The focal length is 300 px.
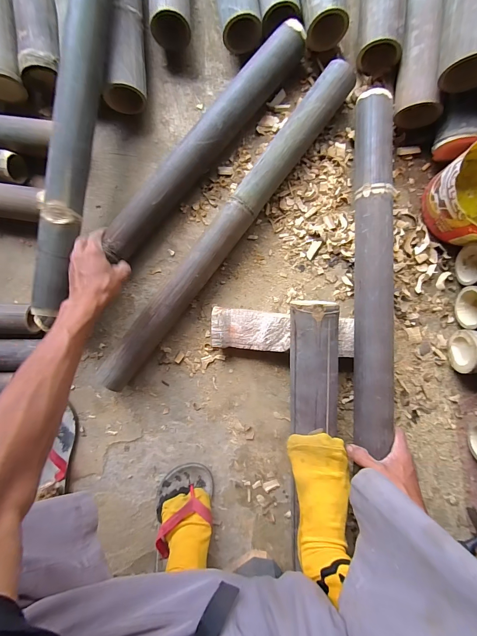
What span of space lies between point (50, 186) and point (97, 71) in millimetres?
193

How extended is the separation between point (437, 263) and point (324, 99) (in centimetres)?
33.7

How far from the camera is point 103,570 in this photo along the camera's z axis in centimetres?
39.1

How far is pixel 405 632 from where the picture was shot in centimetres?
20.4

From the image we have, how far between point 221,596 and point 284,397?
0.291 meters

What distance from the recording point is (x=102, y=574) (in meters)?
0.387

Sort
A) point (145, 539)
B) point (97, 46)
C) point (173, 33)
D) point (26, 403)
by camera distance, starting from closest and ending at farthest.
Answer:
point (26, 403)
point (97, 46)
point (173, 33)
point (145, 539)

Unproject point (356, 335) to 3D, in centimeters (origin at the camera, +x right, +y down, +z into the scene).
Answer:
(18.8, 2.8, 47.8)

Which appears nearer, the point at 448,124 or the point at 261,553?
the point at 448,124

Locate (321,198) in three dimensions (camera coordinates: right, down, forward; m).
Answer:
(0.151, -0.217, 0.543)

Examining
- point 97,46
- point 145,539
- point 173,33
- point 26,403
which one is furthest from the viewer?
point 145,539

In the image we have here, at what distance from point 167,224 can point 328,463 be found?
18.88 inches

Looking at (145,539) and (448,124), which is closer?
(448,124)

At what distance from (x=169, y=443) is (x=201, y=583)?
0.238 m

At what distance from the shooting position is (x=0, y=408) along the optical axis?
267mm

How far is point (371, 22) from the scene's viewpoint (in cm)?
48.0

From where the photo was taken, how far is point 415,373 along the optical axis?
0.535m

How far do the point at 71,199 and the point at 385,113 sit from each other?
51.3cm

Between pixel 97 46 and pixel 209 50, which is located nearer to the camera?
pixel 97 46

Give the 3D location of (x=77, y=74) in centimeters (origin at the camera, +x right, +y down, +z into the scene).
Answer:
(-23.3, -35.2, 43.4)

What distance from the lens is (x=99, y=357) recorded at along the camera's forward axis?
57.5 centimetres

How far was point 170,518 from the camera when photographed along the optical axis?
1.722 ft

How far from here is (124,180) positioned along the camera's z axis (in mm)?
558
